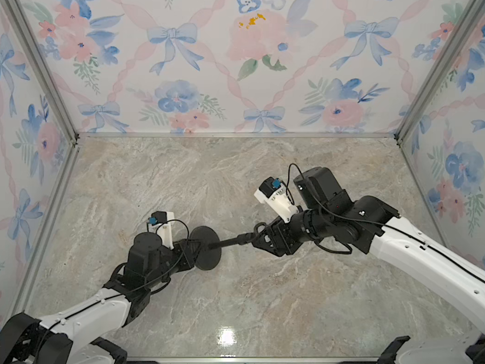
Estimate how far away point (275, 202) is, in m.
0.694
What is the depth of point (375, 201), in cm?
56.0
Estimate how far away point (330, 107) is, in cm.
118.2
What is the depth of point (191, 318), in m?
0.843
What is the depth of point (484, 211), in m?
0.890
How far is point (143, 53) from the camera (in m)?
1.023
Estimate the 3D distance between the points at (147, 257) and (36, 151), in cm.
60.5
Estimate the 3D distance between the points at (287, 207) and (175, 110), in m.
0.640
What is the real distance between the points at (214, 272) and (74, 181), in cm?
54.7
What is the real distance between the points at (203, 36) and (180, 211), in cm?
51.4
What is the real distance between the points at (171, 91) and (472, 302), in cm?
94.2
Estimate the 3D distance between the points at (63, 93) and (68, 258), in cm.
53.6
